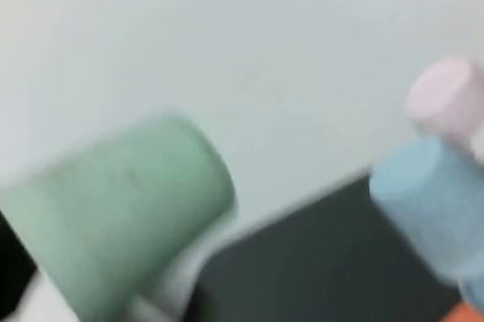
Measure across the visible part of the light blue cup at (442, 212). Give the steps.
Physical size ≈ 5.5 cm
Opposite edges: (410, 244), (483, 172)
Size in pixels = √((483 - 410)² + (244 - 172)²) = 103 px
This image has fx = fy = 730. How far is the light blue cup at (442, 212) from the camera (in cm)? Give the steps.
Distance from the camera = focal length × physical size / size in pixels = 730 × 5.5 / 103 = 39.0 cm
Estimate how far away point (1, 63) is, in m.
0.686
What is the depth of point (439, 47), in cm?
54.7
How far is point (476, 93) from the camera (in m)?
0.395
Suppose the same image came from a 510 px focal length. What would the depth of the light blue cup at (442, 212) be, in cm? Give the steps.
Distance from the camera = focal length × physical size / size in pixels = 510 × 5.5 / 103 = 27.2 cm
